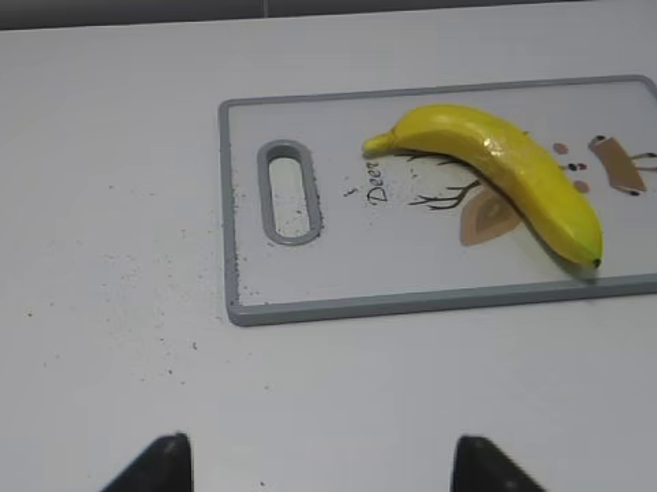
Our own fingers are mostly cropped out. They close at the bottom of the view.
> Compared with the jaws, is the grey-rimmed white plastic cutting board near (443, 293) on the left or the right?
Right
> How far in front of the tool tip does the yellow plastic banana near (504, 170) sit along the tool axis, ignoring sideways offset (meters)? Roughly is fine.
0.37m
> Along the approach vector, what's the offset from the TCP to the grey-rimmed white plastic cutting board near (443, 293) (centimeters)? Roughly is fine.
30cm
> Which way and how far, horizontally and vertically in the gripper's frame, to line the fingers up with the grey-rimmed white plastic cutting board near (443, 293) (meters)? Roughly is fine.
Right 0.08m, down 0.07m
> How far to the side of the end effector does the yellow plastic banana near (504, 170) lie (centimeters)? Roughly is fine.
Right 13cm
